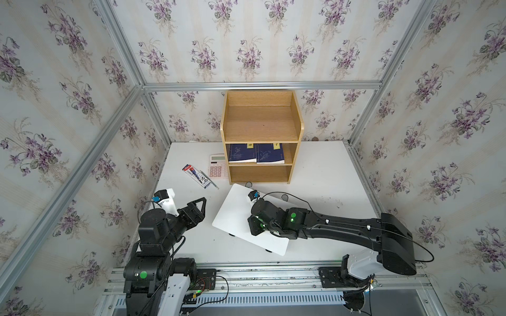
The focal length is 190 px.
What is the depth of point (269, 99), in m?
0.917
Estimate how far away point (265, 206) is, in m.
0.569
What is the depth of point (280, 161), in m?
0.888
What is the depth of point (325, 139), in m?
1.266
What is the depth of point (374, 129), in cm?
105.5
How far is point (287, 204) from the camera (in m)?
0.830
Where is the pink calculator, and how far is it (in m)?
(218, 168), 1.076 m
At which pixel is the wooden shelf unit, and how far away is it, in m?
(262, 131), 0.825 m
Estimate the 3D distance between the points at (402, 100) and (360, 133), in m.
0.341
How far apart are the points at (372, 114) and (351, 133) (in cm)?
17.7
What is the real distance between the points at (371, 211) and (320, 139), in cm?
52.3
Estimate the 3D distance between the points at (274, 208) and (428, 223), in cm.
66.2
